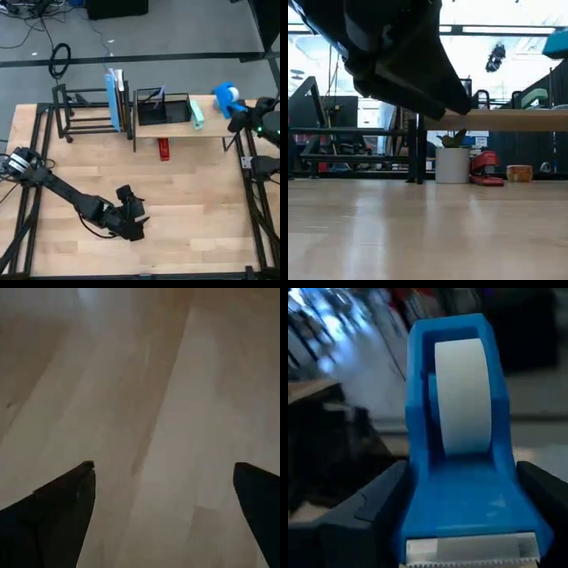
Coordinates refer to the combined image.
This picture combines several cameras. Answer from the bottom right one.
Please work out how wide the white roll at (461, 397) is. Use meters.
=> around 0.019 m
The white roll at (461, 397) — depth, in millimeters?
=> around 93 mm
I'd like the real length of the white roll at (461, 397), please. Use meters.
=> around 0.044 m
